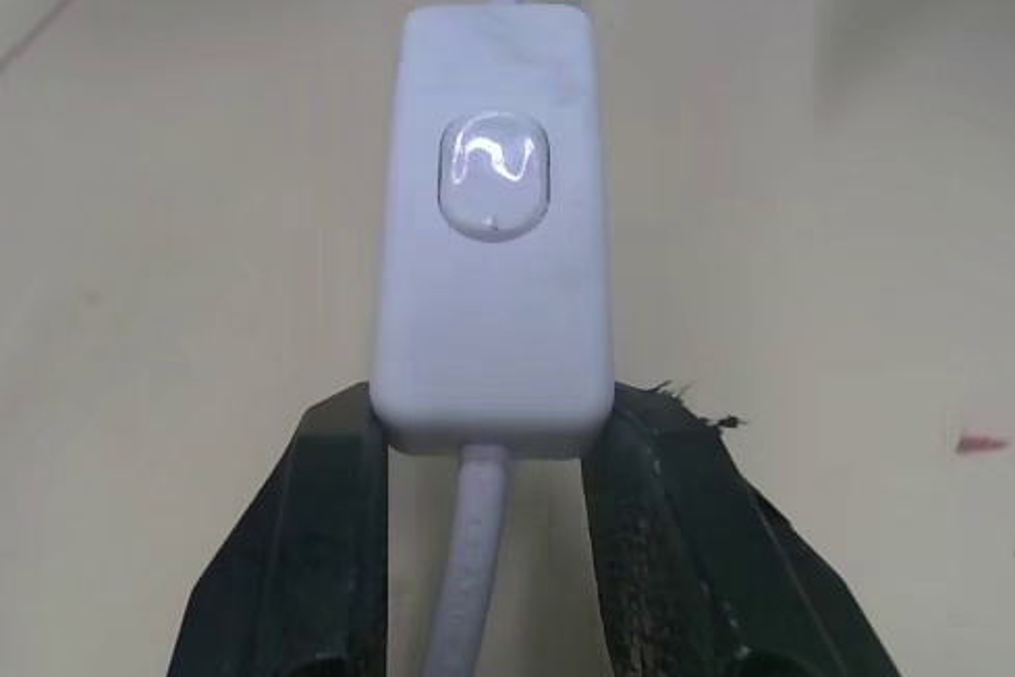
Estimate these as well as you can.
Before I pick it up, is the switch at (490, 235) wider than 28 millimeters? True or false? False
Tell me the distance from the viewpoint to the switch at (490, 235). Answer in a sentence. The switch at (490, 235) is at a depth of 0.085 meters.
